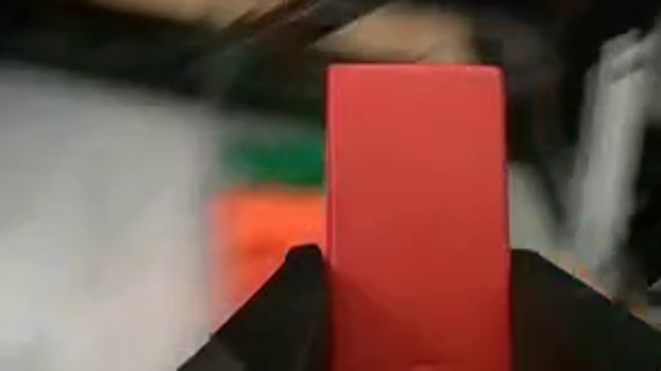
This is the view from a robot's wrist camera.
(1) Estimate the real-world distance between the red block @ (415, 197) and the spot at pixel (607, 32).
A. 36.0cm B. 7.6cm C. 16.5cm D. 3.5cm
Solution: A
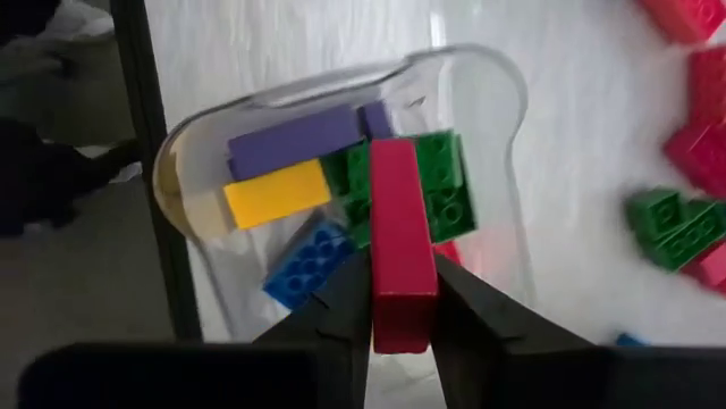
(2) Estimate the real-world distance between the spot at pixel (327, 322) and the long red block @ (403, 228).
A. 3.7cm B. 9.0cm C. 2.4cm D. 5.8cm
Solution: A
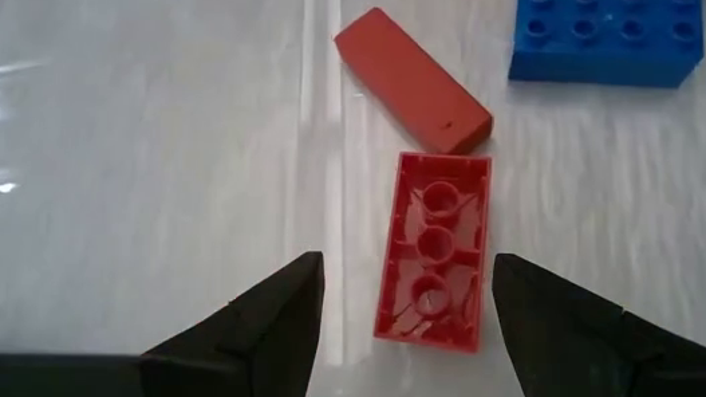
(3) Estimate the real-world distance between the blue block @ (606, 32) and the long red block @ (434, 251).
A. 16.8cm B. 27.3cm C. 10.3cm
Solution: C
